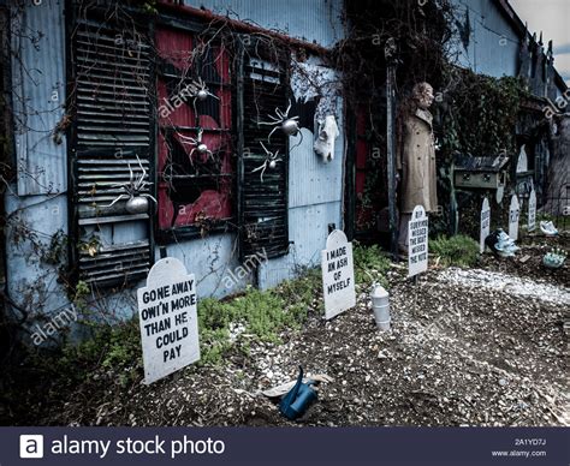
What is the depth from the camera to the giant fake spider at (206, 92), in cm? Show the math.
Edge pixels: (198, 78), (219, 100)
Physical size parallel to the image plane ≈ 28.0 cm
Apparent size = √((219 - 198)² + (100 - 78)²) = 30 px
Focal length ≈ 510 px
Distance from the camera = focal length · physical size / apparent size = 510 · 28.0 / 30 = 476.0 cm
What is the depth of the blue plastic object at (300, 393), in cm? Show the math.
Edge pixels: (303, 368), (279, 410)
Physical size parallel to the image plane ≈ 30.2 cm
Apparent size = √((303 - 279)² + (410 - 368)²) = 48 px
Distance from the camera = focal length · physical size / apparent size = 510 · 30.2 / 48 = 320.9 cm
